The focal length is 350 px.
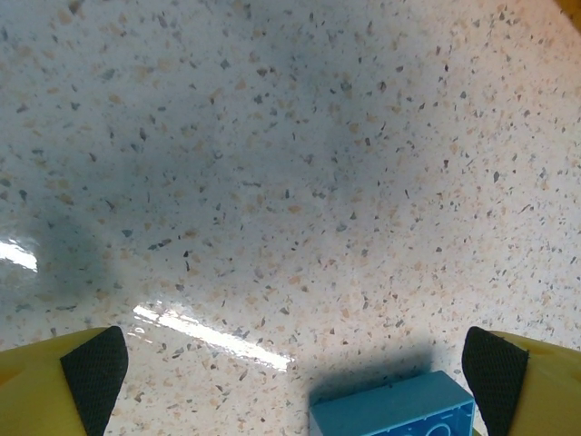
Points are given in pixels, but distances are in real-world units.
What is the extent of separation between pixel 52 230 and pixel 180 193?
3.7 centimetres

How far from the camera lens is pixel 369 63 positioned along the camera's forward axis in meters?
0.12

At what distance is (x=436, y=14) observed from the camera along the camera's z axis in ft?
0.41

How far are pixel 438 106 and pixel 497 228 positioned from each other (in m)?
0.06

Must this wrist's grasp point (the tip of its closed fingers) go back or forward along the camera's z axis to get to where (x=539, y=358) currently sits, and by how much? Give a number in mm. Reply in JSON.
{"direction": "back", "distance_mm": 22}

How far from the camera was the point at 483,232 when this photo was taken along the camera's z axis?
153 mm

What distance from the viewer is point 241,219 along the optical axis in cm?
11.7

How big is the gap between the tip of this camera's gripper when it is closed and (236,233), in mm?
42

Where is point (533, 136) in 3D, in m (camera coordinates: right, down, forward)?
(0.105, -0.035, 0.150)

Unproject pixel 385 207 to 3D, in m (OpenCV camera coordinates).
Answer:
(0.036, -0.004, 0.134)

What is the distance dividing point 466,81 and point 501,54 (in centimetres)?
1.9

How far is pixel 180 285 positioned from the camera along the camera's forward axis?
11.5cm

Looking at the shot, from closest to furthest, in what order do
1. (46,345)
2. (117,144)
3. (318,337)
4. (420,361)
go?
(46,345), (117,144), (318,337), (420,361)

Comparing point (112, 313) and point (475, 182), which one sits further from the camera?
point (475, 182)

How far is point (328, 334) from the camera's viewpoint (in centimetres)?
13.8

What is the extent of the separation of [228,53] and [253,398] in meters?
0.12

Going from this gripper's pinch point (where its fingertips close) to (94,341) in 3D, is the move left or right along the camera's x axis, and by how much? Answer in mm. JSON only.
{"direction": "left", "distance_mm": 46}

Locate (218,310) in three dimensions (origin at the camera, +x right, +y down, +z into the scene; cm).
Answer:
(-2.5, 3.2, 12.1)

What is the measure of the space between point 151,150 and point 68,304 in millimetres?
53

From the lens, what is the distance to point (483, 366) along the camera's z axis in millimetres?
85

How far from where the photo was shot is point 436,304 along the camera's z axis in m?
0.15

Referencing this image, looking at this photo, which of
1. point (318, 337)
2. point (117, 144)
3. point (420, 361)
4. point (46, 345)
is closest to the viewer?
point (46, 345)

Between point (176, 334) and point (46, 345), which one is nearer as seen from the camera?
point (46, 345)

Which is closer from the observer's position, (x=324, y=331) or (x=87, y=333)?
(x=87, y=333)

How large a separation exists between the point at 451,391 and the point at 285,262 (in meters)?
0.09

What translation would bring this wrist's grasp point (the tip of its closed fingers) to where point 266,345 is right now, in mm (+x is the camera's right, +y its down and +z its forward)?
(-10, 13, 37)

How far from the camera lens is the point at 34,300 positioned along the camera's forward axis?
4.03 inches
